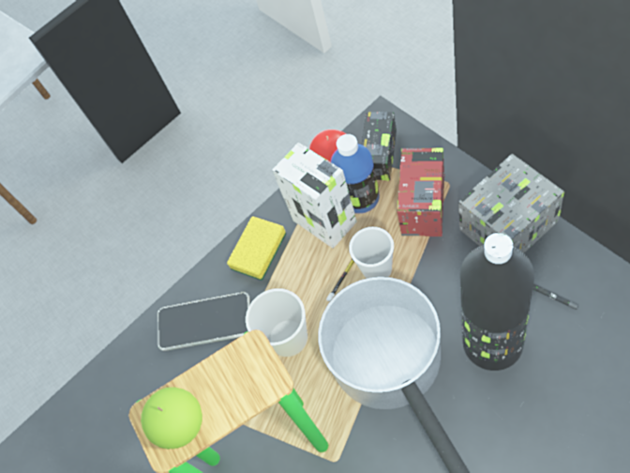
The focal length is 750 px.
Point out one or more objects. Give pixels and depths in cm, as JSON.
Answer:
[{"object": "bottle", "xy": [495, 302], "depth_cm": 88.9}, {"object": "box", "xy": [315, 194], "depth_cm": 110.4}, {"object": "phone", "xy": [202, 321], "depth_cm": 120.9}]

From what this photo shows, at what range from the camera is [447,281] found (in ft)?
3.849

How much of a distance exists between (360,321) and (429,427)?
0.789 feet

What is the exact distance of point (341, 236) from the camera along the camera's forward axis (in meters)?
1.237

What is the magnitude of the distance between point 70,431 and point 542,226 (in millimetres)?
793

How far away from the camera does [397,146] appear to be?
1.309 metres

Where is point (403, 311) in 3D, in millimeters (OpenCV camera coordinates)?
(136, 115, 1159)

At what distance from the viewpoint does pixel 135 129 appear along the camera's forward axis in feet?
8.258

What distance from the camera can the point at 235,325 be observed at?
1.195m

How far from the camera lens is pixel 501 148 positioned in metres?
1.626

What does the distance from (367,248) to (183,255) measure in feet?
4.148

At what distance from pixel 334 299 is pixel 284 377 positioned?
25.1cm

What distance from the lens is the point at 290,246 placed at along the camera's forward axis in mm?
1255

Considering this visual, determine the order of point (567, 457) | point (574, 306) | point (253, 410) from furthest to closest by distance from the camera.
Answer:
point (574, 306)
point (567, 457)
point (253, 410)

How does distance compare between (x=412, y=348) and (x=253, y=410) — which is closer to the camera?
(x=253, y=410)

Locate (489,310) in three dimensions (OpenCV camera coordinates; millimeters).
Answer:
(209, 88, 901)

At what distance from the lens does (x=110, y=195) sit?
8.258ft

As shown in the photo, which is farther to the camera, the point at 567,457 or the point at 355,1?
the point at 355,1
